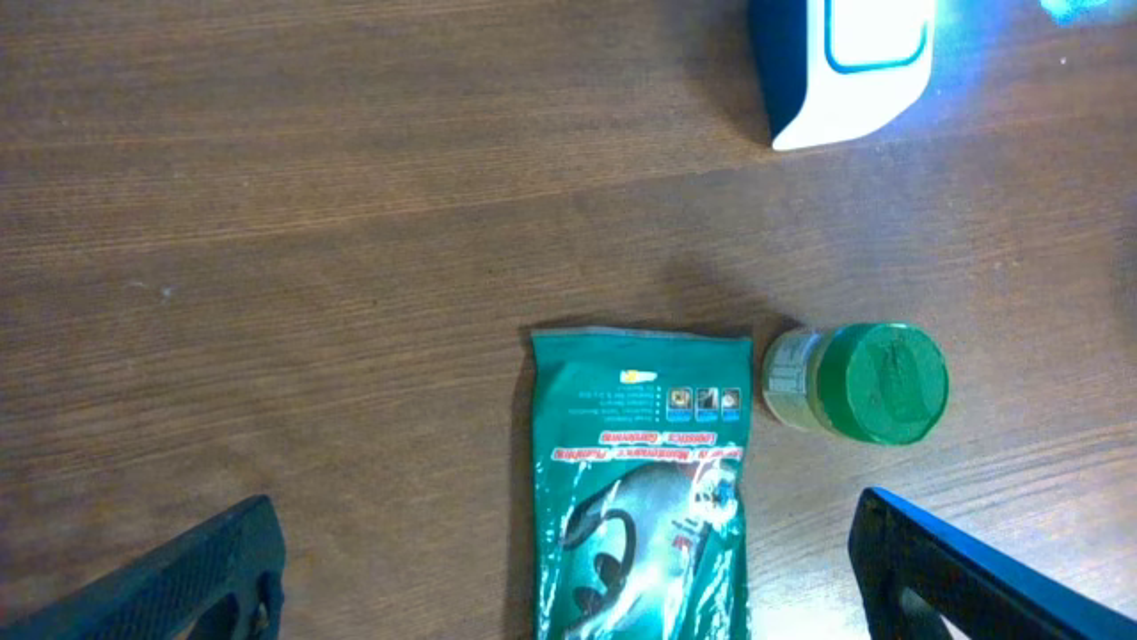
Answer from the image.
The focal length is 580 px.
Query: Which word wrongly describes where the green-lidded jar is relative to the packet at (x=642, y=392), right or left?
Result: left
Query: If I poke the right side of the packet at (x=642, y=392), as seen in the image, does it move closer to the green-lidded jar?
Result: no
